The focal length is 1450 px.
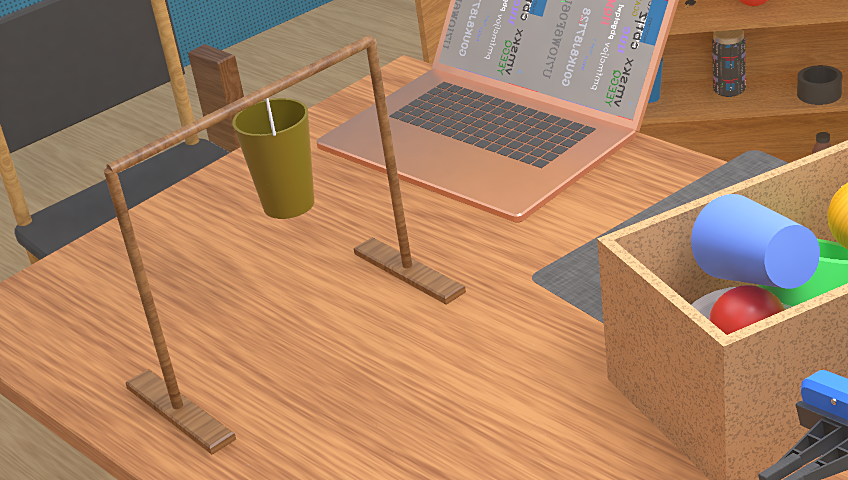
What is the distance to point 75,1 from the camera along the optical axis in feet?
8.731

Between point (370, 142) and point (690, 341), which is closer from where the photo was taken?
point (690, 341)

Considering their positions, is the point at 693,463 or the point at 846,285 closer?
the point at 846,285

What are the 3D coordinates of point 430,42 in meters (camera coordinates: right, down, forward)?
(0.013, -0.386, 2.842)

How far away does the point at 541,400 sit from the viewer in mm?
1442

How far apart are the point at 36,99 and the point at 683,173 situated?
54.88 inches

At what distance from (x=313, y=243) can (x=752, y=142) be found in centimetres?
195.3

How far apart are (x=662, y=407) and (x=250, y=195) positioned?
2.278ft

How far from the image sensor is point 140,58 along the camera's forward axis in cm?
279.3

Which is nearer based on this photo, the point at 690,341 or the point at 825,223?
the point at 690,341

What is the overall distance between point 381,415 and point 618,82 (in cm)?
62.4

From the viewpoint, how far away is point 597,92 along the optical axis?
187.6cm

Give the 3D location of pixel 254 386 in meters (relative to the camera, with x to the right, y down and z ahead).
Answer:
(-0.177, 0.153, 1.520)

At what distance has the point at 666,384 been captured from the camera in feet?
4.375

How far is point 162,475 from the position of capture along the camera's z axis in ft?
4.664

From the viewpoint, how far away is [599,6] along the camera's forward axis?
74.15 inches

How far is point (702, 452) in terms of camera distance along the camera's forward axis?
1.313m
